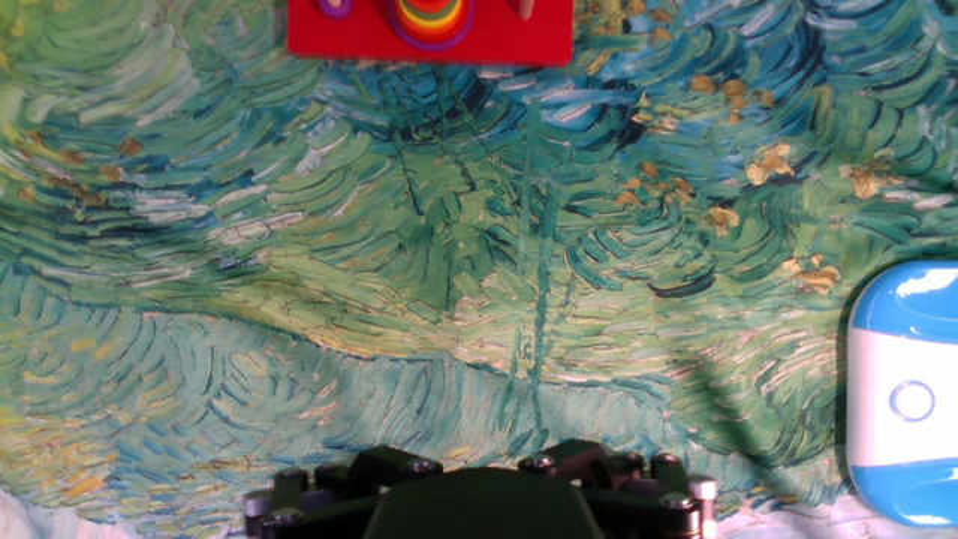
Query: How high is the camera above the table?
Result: Around 44.6 centimeters.
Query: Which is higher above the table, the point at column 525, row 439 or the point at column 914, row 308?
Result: The point at column 914, row 308.
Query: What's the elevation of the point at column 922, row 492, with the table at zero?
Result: Around 2.3 centimeters.
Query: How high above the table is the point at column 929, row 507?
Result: Around 2.2 centimeters.
